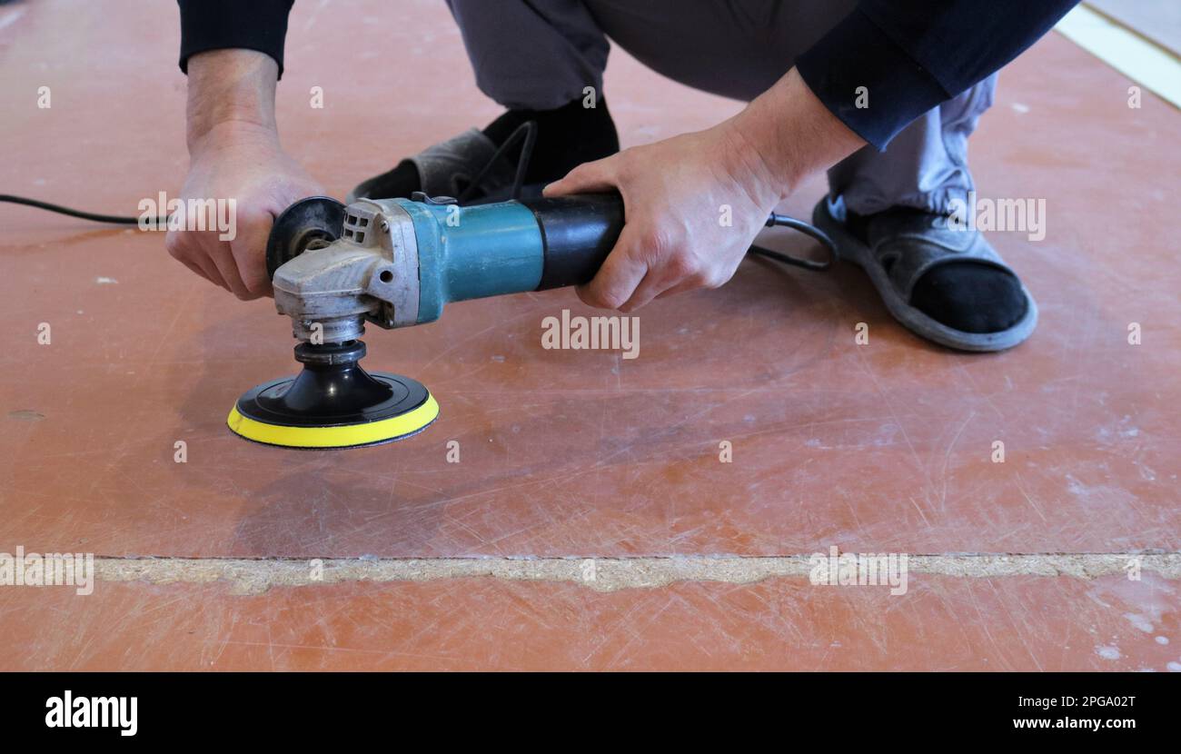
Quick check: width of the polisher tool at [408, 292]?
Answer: Around 13.0 cm, I'd say.
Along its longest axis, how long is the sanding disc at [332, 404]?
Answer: around 12.5 cm
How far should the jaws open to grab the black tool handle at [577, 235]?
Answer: Approximately 6.4 cm.
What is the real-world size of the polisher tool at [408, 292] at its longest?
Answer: About 35.3 cm, I think.
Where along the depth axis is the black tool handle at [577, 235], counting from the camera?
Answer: 95.4 cm.
